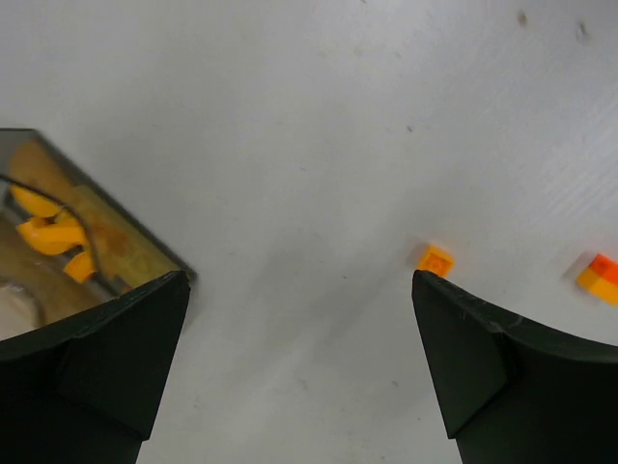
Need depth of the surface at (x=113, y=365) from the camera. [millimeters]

Somewhere near 97 millimeters.

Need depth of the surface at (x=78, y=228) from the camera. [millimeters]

Somewhere near 249 millimeters.

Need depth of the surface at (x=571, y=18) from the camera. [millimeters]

Somewhere near 173 millimeters.

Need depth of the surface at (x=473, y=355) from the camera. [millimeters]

Somewhere near 94 millimeters.

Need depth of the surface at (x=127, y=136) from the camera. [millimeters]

Somewhere near 243 millimeters.

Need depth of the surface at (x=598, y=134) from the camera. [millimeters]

Somewhere near 184 millimeters.

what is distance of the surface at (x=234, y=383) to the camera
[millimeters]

It's about 284 millimeters away.

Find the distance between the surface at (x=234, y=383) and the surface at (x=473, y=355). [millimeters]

Looks like 228 millimeters.

